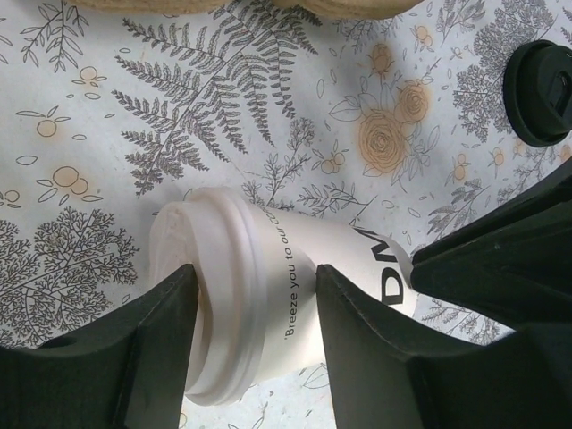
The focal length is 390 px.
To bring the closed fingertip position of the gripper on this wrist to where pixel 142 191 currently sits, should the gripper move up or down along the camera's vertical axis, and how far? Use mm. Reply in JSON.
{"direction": "up", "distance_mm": 32}

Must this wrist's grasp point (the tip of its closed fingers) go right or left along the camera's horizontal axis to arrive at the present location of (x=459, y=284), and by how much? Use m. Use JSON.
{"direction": "right", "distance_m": 0.091}

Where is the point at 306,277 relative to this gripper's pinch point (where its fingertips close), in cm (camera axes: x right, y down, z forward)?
(1.8, 0.4, 0.1)

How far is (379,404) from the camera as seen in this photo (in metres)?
0.07

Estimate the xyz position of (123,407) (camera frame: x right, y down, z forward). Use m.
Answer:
(-0.028, 0.033, 0.064)

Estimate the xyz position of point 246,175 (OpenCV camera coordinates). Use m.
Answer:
(-0.023, -0.023, 0.223)

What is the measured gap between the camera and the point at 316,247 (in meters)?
0.16

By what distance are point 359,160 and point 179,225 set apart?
0.15 metres

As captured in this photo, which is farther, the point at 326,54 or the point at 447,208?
the point at 447,208

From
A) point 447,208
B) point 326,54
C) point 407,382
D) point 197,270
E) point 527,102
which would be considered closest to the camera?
point 407,382

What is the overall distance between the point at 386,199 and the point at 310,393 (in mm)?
138

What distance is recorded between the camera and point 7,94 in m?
0.17

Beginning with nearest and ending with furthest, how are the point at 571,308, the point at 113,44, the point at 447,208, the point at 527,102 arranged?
1. the point at 571,308
2. the point at 113,44
3. the point at 447,208
4. the point at 527,102

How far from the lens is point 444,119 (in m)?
0.29

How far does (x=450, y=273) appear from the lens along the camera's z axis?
0.18 meters

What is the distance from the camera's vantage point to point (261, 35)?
227mm

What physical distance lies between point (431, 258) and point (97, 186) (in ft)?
0.55

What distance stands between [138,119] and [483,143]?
26.3cm

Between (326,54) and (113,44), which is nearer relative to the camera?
(113,44)

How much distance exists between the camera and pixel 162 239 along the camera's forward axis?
16.5 cm

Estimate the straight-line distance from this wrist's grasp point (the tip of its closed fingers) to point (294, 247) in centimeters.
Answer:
1.6

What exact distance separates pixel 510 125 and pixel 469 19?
3.65 inches

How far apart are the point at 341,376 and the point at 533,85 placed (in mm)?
317

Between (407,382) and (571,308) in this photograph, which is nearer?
(407,382)

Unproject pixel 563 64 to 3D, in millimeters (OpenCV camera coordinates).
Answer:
(229, -124, 329)

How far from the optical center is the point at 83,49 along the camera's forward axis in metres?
0.18

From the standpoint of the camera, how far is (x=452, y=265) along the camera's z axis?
17.8 centimetres
